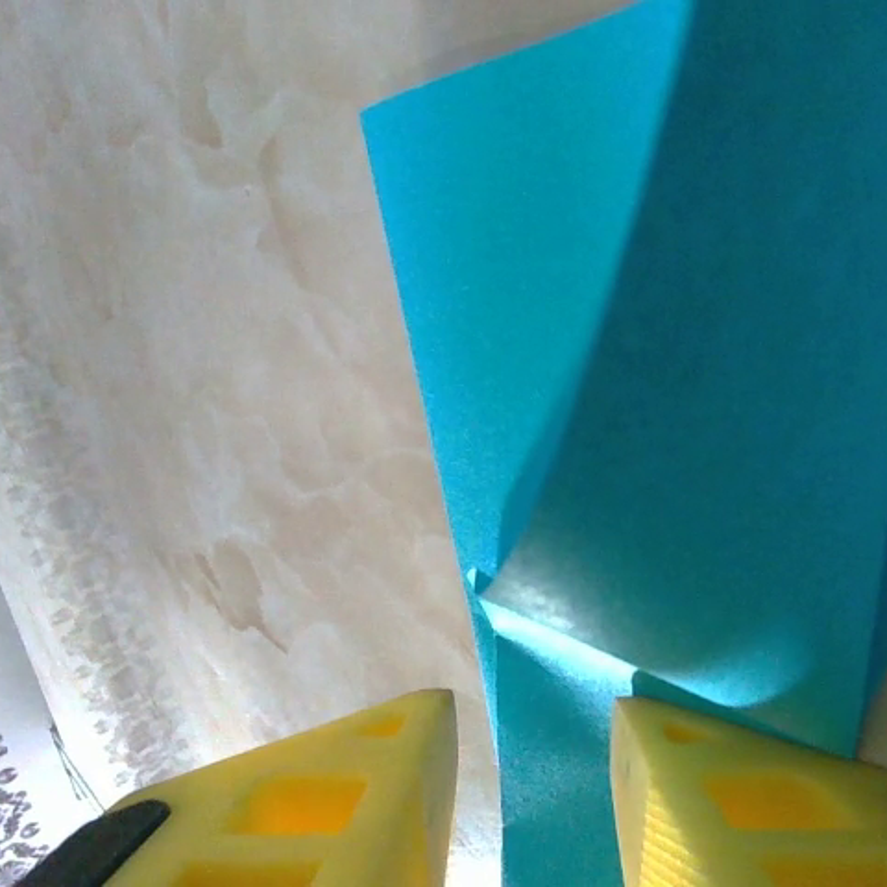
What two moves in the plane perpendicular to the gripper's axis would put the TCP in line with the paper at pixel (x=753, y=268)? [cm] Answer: 2 cm right and 6 cm up
